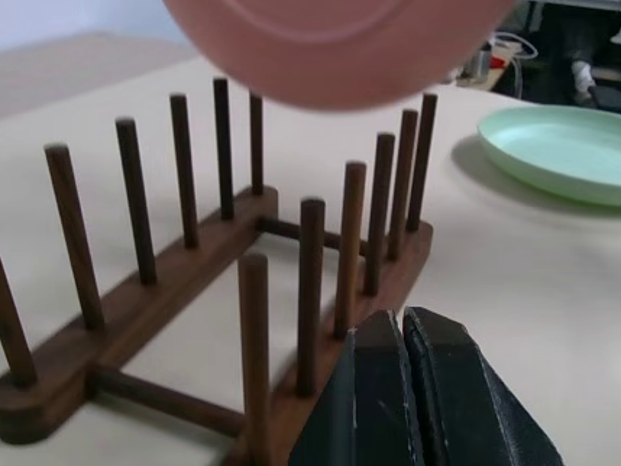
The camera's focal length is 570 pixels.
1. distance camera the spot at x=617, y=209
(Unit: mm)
approximately 413 millimeters
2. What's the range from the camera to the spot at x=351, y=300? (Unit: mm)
approximately 232 millimeters
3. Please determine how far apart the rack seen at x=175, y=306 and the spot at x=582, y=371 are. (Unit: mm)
approximately 194 millimeters
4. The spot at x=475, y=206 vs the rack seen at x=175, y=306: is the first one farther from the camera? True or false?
true
